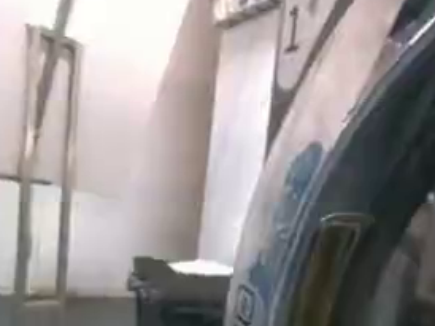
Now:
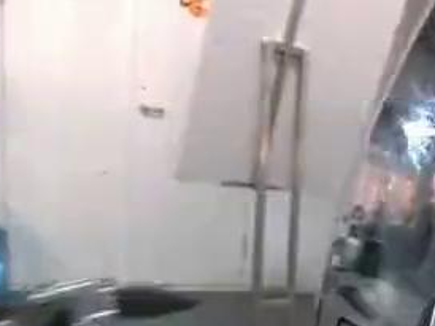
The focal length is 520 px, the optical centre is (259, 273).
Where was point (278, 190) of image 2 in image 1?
[47, 184]
